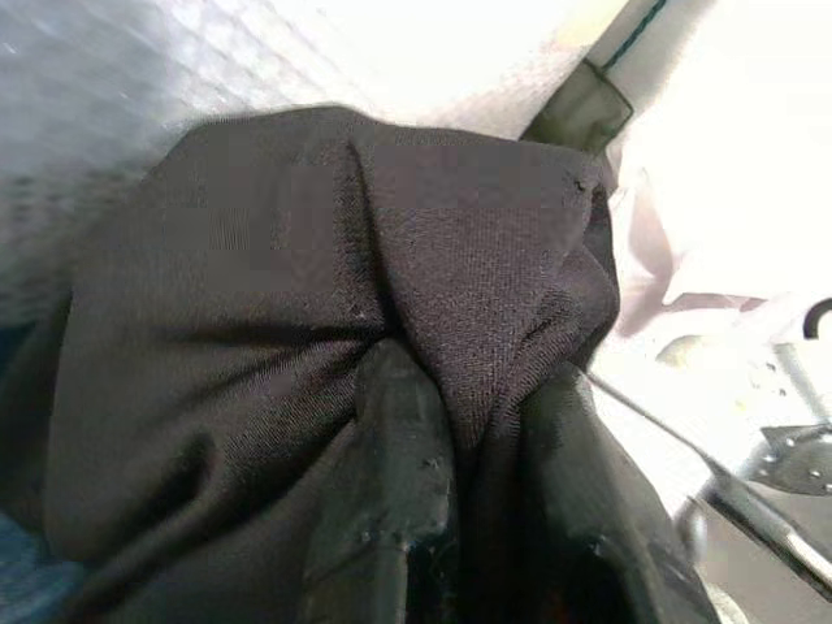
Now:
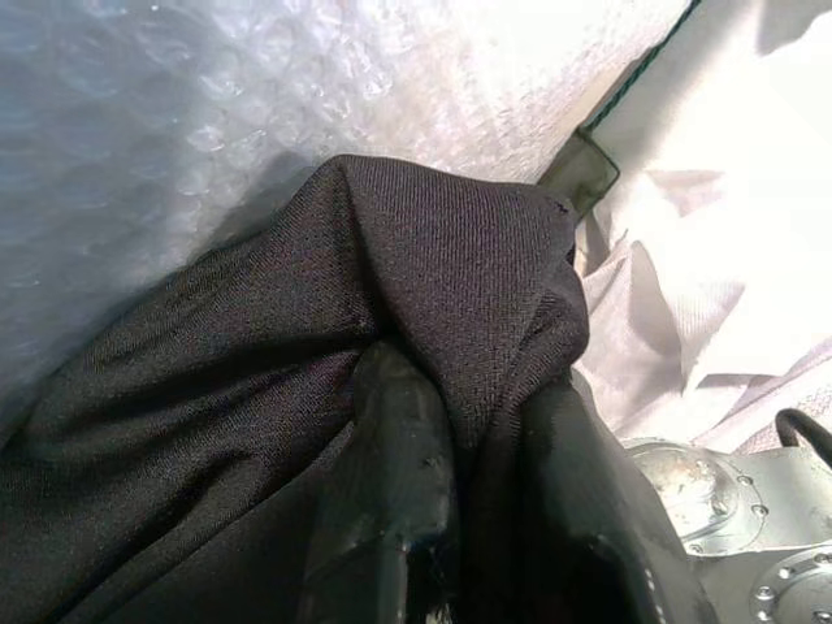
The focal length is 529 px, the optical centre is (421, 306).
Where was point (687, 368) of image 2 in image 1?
[678, 289]
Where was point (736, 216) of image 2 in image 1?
[738, 149]
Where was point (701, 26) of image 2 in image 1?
out of view
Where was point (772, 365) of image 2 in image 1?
[757, 286]
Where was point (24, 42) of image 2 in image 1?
out of view
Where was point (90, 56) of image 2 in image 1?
out of view
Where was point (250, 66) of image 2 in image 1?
out of view
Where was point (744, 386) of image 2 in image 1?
[731, 308]
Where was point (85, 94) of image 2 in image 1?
out of view
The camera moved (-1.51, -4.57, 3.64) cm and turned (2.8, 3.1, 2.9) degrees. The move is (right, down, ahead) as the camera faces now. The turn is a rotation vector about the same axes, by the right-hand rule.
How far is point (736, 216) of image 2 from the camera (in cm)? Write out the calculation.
Same point in image 1: (738, 149)
Lens distortion: small
Corrected for the turn = (738, 149) rotated by (-2.8, -3.1, -2.9) degrees = (689, 167)
Parallax in y = 167 − 216 = -49 px
Pixels from centre = 167 − 306 = -139 px
Depth = (focal length × move down − pixels from centre × move ahead) ÷ parallax = (529 × (-4.57) − (-139) × 3.64) ÷ (-49) = (-2417.53 − (-505.96)) ÷ (-49) = -1911.57 ÷ (-49) = 39.0 cm
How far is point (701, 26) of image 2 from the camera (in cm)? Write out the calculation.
Same point in image 1: out of view, so can't triangulate
Depth by eye ≈ 38.3 cm
